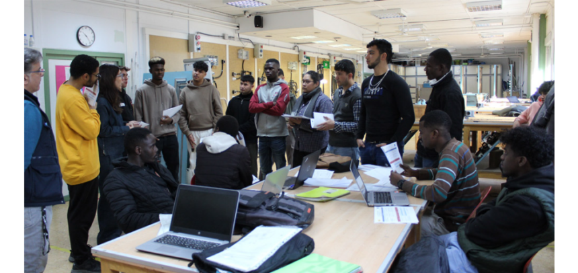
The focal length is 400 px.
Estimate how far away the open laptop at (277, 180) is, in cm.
239.6
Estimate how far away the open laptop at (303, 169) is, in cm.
281.2
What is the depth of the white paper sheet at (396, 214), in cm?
212.1
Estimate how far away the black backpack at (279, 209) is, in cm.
191.1
